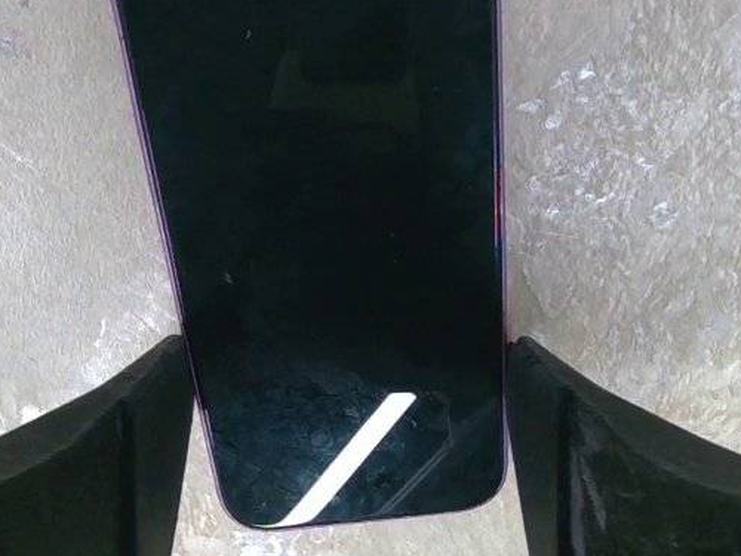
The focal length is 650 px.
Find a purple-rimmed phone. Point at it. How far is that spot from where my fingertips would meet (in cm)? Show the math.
Where the fingertips would meet: at (351, 351), depth ≈ 15.0 cm
Purple-rimmed phone: at (326, 141), depth ≈ 12.6 cm
Forward = object depth − fingertip depth = 12.6 − 15.0 = -2.4 cm
Right of the fingertips ≈ -0.5 cm
Down from the fingertips ≈ -4.3 cm
Total distance = √(forward² + right² + down²) = √((-2.4)² + (-0.5)² + (-4.3)²) = 4.9 cm
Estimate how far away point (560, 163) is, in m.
0.14
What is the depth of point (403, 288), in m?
0.14
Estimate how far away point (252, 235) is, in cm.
13.2
